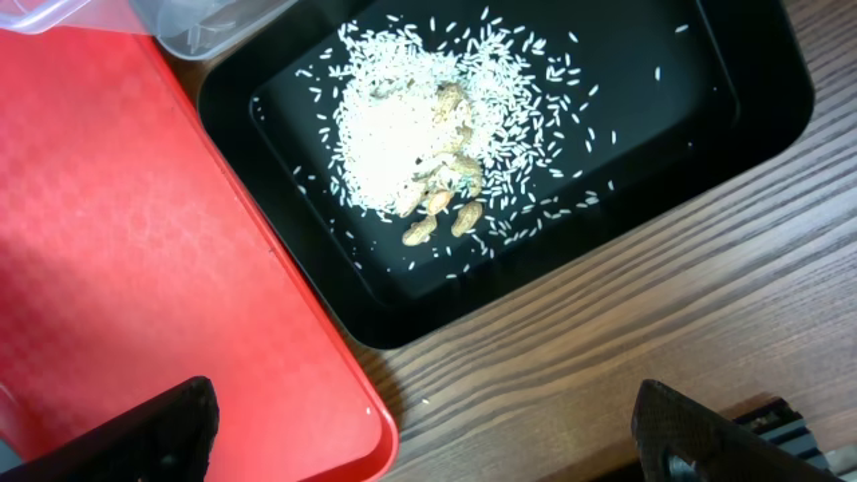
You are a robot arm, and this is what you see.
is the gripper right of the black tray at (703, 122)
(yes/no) no
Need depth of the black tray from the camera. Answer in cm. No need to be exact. 25 cm
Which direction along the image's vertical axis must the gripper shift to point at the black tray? up
